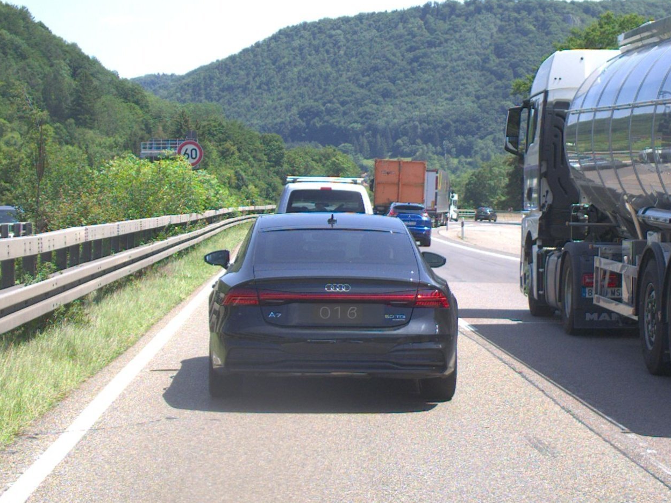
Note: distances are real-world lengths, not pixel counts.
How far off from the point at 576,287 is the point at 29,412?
11140 mm

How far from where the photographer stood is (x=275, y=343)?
501 inches

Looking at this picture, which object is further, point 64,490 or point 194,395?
point 194,395

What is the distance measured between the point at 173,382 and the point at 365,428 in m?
3.15

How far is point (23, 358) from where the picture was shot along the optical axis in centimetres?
1402

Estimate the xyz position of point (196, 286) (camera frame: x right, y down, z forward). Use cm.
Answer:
(-217, 53, 2870)

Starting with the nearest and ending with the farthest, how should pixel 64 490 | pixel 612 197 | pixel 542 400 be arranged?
1. pixel 64 490
2. pixel 542 400
3. pixel 612 197

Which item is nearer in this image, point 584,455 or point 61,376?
point 584,455

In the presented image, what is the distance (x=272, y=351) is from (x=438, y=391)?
1.31 metres

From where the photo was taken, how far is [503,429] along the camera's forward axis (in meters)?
12.2

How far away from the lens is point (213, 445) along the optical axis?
11.3 metres

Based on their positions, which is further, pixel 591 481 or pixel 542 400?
pixel 542 400

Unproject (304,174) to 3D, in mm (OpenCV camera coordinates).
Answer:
(-483, -1195, 28711)

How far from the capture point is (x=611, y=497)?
947 cm

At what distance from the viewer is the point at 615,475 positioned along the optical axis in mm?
10244

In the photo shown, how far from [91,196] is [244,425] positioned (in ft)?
56.5

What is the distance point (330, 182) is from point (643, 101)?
32.2 ft

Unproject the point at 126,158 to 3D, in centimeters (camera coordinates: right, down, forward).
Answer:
(-474, -211, 4177)

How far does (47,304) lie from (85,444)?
5065mm

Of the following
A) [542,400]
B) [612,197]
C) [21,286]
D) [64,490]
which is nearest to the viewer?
[64,490]

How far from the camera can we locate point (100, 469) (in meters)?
10.2

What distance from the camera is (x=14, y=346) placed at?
50.1 feet

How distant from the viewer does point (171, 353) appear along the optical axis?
17.5 metres
